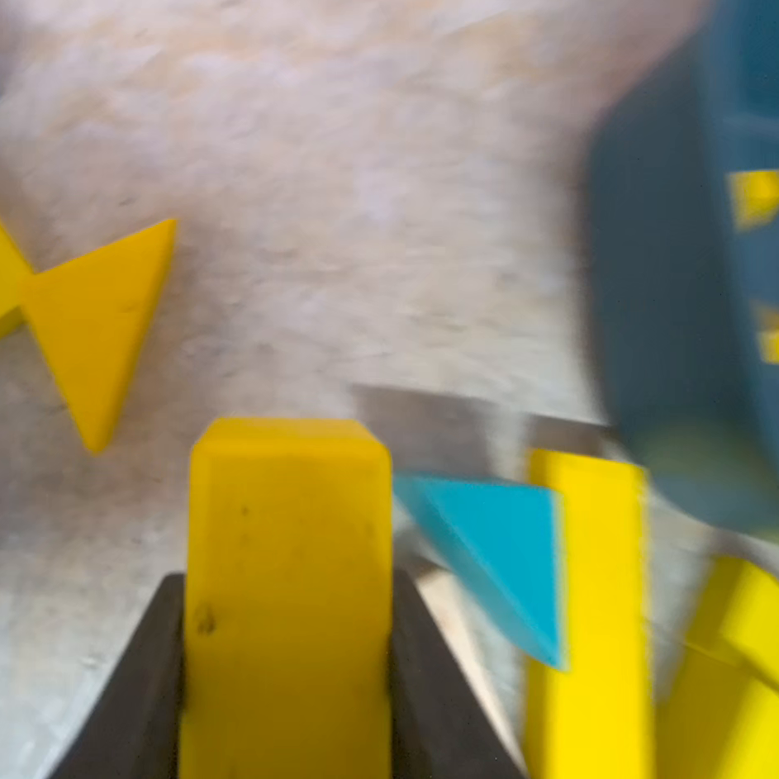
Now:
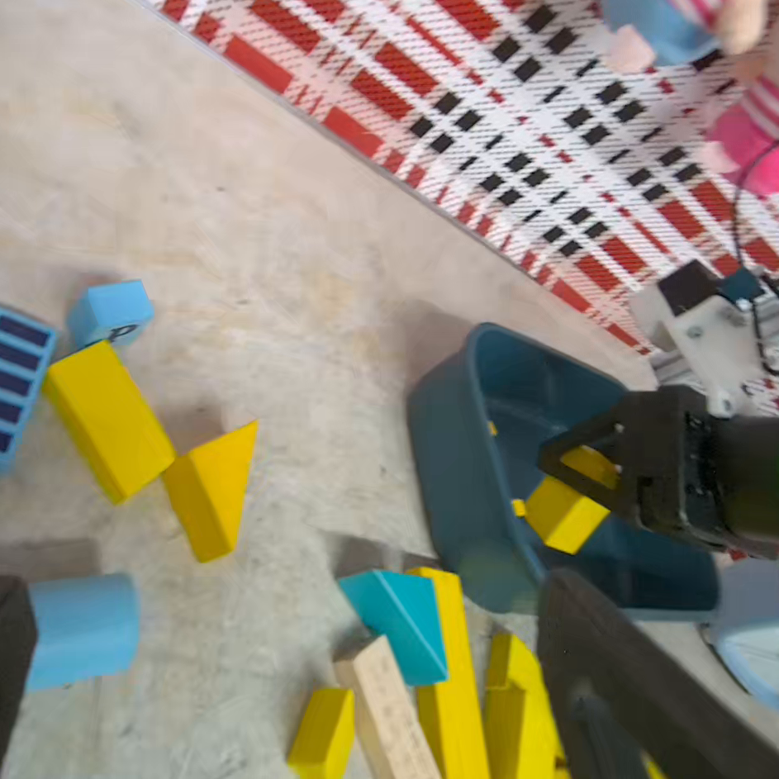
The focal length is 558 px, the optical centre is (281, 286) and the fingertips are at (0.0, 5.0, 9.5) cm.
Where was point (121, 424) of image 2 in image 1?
out of view
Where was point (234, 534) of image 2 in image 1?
[129, 406]
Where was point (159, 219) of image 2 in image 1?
out of view
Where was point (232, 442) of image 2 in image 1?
[107, 259]
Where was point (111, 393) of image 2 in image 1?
out of view
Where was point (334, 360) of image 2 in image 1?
[423, 87]
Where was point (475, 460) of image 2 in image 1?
[694, 256]
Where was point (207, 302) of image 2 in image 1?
[156, 13]
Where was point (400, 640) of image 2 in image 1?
[473, 586]
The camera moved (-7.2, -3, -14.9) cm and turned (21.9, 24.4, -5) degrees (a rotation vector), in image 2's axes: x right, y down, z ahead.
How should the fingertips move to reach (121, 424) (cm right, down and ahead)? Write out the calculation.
Match in image 1: out of view, so can't triangulate
Depth ≈ 23.7 cm
Right of the camera ≈ -6.8 cm
Down from the camera ≈ 5.5 cm
From the fingertips = (right, down, depth) - fingertips = (-6.8, 5.5, 23.7) - (0.0, 5.0, 9.5) = (-6.8, 0.5, 14.2) cm
Between the fingers? no
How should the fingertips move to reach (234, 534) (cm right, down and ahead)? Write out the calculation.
Match in image 1: (129, 406)
Lens distortion: small
Without the rotation = (129, 406) rotated by (-21.9, -24.4, 5) degrees = (-288, 711)
Shift in x = -288 - 234 = -522 px
Pixels from centre = -288 - 281 = -569 px
Depth = (focal length × move right - pixels from centre × move ahead) / shift = (558 × (-7.2) - (-569) × (-14.9)) / (-522) = (-4017.6 - 8478.1) / (-522) = -12495.7 / (-522) = 23.9 cm
Right of the camera ≈ -2.0 cm
Down from the camera ≈ 10.0 cm
From the fingertips = (right, down, depth) - fingertips = (-2.0, 10.0, 23.9) - (0.0, 5.0, 9.5) = (-2.0, 5.0, 14.4) cm
Between the fingers? no
